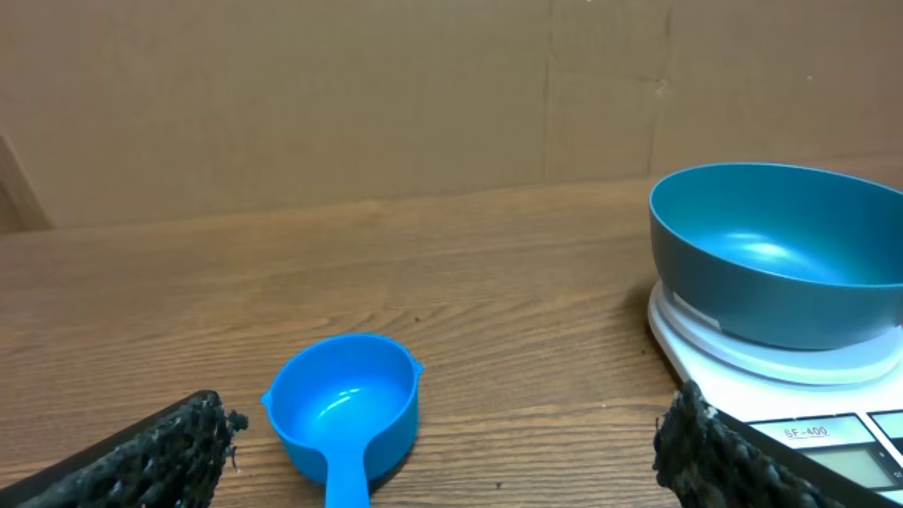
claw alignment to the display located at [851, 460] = Right by 206 millimetres / down by 126 millimetres.
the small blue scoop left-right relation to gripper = Left.
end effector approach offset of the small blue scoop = 161 millimetres.
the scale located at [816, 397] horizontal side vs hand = Right.
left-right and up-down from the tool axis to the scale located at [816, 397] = Right by 212 millimetres / down by 118 millimetres.
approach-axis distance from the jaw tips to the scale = 130 millimetres.
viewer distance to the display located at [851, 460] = 234 millimetres.
